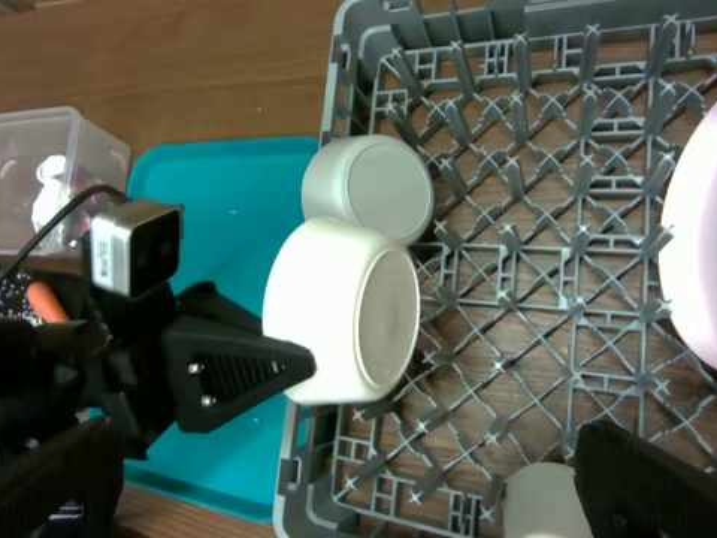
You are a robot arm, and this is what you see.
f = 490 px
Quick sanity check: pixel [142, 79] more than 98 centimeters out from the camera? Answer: No
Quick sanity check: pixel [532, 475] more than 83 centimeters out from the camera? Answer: No
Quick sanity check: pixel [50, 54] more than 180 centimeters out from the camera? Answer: No
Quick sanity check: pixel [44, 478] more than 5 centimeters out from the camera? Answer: Yes
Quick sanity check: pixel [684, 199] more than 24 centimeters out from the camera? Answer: Yes
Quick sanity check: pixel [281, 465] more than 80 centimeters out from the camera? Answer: No
